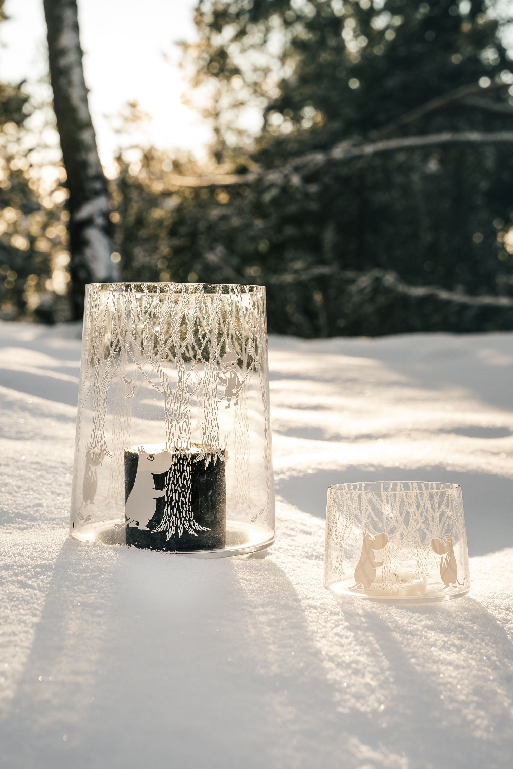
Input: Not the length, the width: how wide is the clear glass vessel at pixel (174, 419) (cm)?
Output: 14.5
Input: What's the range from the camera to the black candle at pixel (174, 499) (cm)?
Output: 76.6
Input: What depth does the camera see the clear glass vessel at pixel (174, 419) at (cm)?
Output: 77.5
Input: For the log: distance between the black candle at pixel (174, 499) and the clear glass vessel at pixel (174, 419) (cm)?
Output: 6.0
